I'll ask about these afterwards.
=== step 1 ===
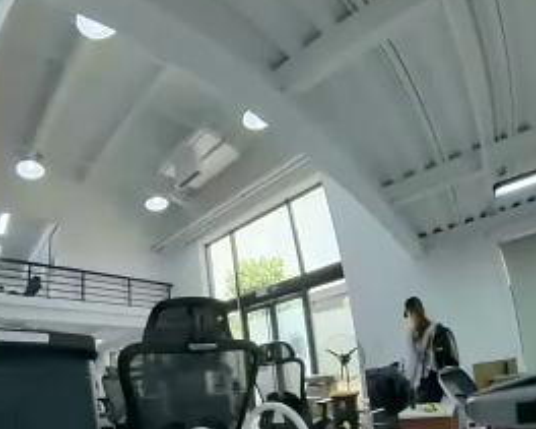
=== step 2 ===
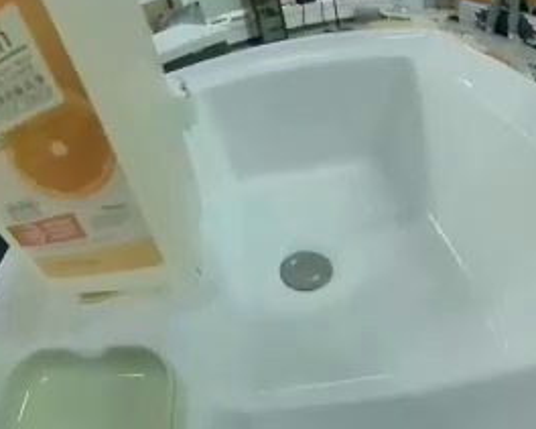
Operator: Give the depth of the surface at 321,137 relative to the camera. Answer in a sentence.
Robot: Its depth is about 0.46 meters.
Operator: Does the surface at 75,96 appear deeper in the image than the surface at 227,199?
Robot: nope
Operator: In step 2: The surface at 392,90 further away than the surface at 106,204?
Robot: yep
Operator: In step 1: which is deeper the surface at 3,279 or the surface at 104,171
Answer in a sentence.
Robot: The surface at 104,171 is farther.
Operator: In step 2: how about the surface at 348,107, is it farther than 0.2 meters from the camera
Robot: yep
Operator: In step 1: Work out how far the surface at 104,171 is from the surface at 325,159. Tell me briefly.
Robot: approx 5.58 meters
